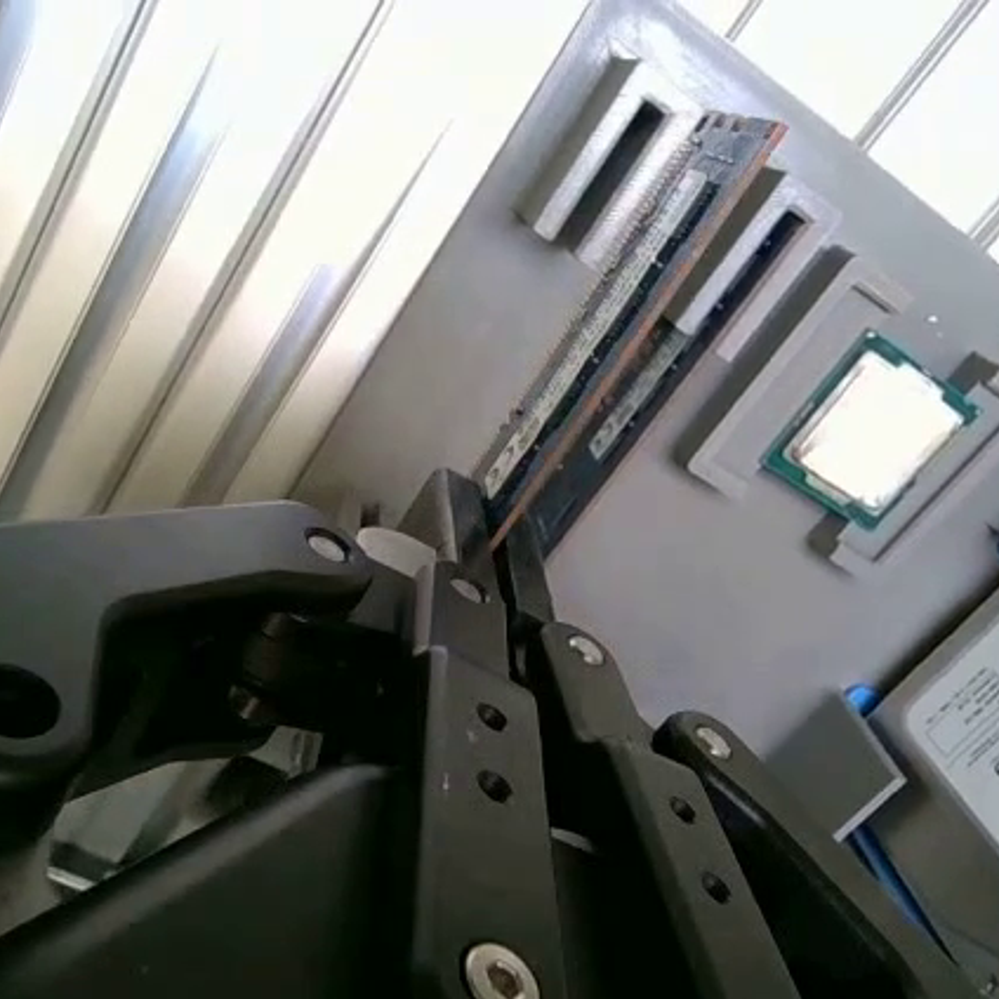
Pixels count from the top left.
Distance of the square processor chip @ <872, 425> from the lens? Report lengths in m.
It's about 0.22 meters away.
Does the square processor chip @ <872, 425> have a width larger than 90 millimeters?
No
